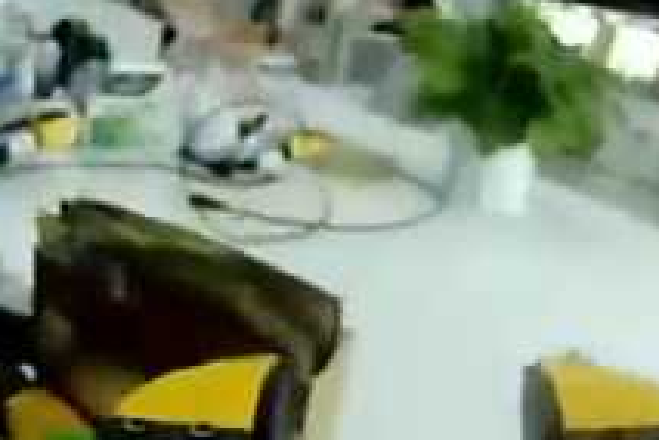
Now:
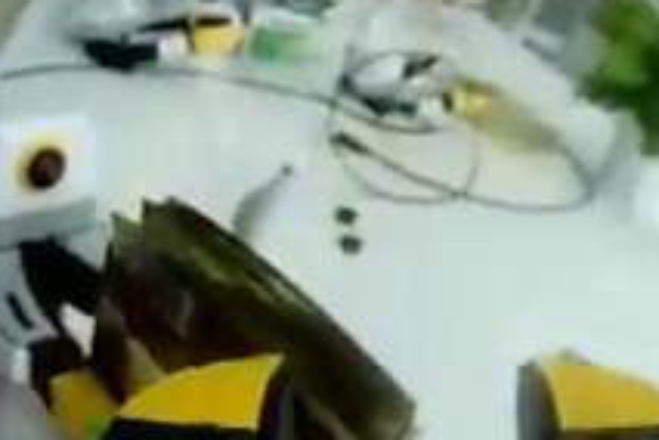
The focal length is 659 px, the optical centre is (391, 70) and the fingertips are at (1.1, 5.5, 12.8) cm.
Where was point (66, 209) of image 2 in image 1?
out of view
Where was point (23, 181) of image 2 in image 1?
out of view
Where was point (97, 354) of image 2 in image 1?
[46, 378]
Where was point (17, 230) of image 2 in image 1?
out of view
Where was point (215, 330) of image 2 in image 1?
[152, 285]
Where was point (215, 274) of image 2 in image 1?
[140, 240]
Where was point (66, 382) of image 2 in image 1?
[22, 400]
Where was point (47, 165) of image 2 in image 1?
out of view
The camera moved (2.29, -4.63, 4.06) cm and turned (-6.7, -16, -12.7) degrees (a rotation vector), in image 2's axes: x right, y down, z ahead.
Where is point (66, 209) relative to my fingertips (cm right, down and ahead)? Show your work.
Match in image 1: out of view, so can't triangulate
Estimated depth ≈ 28.7 cm
Right of the camera ≈ -15.8 cm
Down from the camera ≈ 6.7 cm
From the fingertips = (right, down, depth) − fingertips = (-15.8, 6.7, 28.7) − (1.1, 5.5, 12.8) = (-16.9, 1.2, 15.9) cm
Between the fingers? no
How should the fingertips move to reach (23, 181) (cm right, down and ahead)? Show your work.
Match in image 1: out of view, so can't triangulate
Estimated depth ≈ 26.4 cm
Right of the camera ≈ -16.8 cm
Down from the camera ≈ 5.0 cm
From the fingertips = (right, down, depth) − fingertips = (-16.8, 5.0, 26.4) − (1.1, 5.5, 12.8) = (-17.9, -0.5, 13.6) cm
Between the fingers? no
